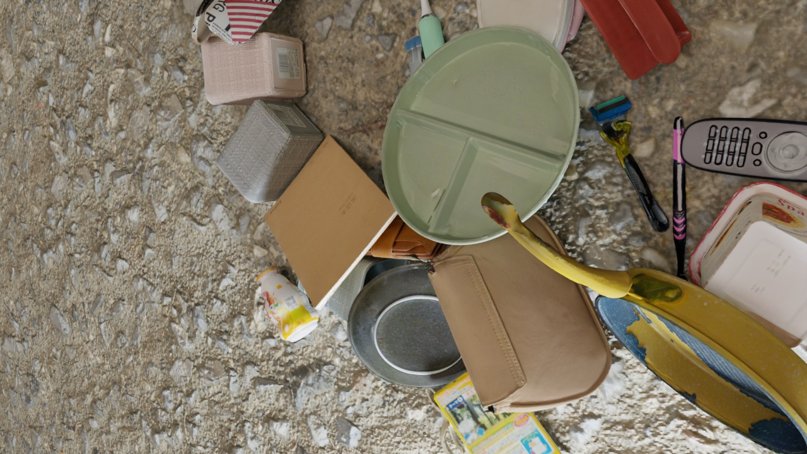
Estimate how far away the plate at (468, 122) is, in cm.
59.3
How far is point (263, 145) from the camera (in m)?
0.748
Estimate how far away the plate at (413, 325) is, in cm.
68.9
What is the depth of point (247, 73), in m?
0.741
